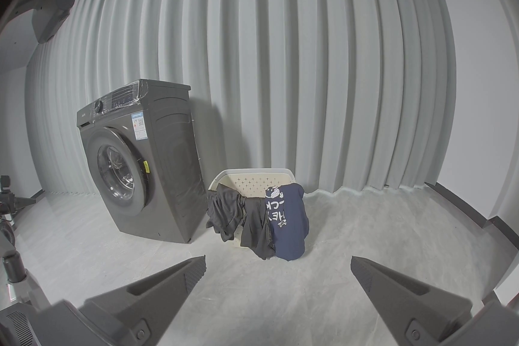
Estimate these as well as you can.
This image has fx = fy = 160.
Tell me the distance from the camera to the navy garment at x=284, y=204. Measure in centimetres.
59.8 cm
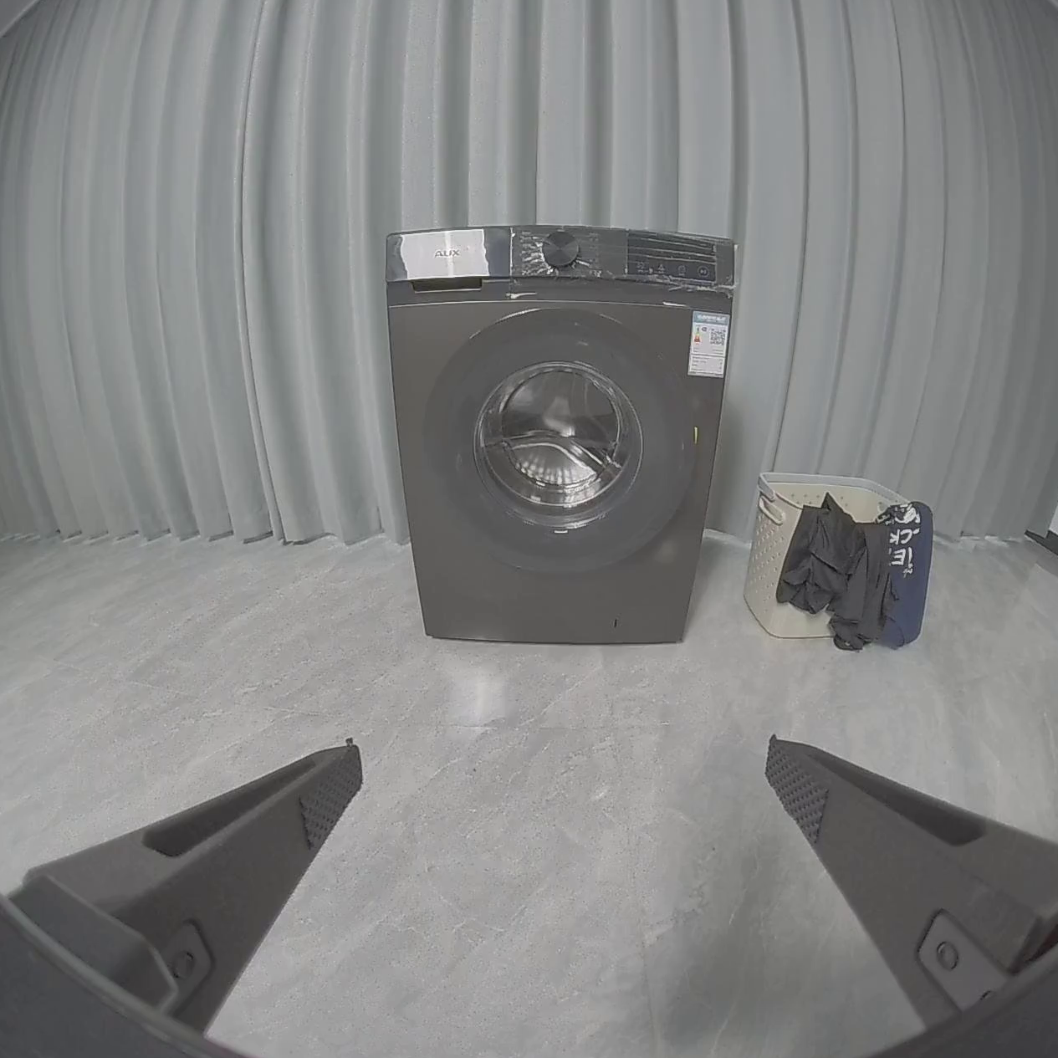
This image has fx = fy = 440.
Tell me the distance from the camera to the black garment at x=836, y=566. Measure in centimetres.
78.8 cm
